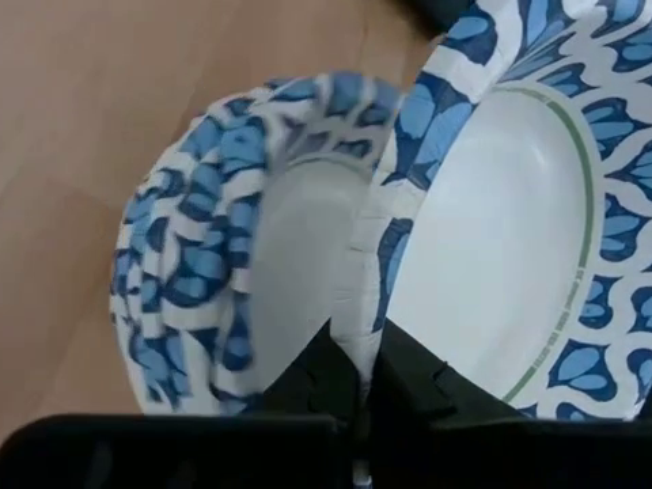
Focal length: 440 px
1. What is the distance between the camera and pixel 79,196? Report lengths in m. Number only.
0.182
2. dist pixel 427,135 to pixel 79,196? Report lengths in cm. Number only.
16.0
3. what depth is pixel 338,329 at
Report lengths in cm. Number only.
8.2
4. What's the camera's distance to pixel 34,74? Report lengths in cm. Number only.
18.0
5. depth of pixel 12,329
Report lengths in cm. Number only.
15.8
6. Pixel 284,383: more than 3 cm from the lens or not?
yes
